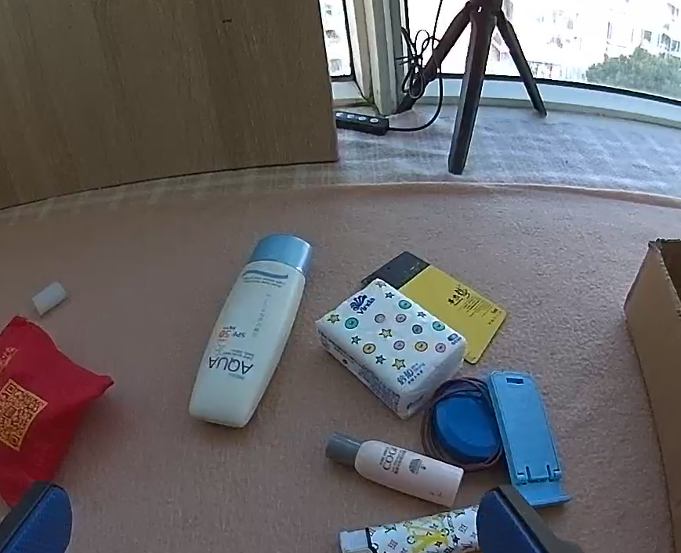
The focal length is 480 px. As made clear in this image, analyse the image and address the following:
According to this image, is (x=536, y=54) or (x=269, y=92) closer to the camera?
(x=269, y=92)

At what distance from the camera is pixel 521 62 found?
457 mm

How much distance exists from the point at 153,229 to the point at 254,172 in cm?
11.4

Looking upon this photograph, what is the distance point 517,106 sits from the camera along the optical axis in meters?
0.541

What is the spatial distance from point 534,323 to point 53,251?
420mm

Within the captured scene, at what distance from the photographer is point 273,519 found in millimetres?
222

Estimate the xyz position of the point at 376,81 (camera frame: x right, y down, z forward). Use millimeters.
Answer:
(45, -220, 515)

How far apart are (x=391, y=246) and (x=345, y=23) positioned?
0.307 meters

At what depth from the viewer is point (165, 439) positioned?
25.9 cm

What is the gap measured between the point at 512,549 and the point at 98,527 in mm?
232

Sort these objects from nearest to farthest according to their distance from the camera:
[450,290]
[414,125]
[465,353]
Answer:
[465,353], [450,290], [414,125]

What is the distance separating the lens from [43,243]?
42.1 centimetres

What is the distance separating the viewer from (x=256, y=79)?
0.419 metres

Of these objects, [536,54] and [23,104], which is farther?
[536,54]

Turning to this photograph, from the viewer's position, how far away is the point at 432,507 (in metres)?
0.221

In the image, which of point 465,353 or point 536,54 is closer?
point 465,353

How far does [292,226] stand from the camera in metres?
0.391

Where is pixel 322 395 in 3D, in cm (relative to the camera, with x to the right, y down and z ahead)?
(-1.0, 6.9, 27.6)

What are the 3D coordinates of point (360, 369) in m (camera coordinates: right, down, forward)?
(0.012, 0.052, 0.268)

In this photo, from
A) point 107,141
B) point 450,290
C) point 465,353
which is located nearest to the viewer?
point 465,353

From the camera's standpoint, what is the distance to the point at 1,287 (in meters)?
0.380

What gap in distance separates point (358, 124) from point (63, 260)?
1.081ft

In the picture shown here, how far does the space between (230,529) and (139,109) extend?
0.395 m
